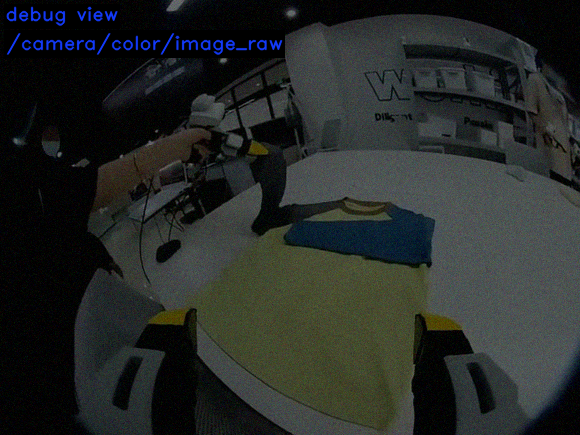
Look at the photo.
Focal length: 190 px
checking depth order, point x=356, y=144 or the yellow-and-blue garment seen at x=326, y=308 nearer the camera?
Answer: the yellow-and-blue garment seen at x=326, y=308
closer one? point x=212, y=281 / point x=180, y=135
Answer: point x=180, y=135
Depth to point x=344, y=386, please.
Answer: 14.4 centimeters
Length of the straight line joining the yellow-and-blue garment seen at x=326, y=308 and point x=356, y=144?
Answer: 273.0 centimeters
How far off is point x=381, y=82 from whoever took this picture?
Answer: 182.5 centimeters
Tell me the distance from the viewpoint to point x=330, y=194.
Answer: 56.9 centimeters
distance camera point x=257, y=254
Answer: 38.3 centimeters
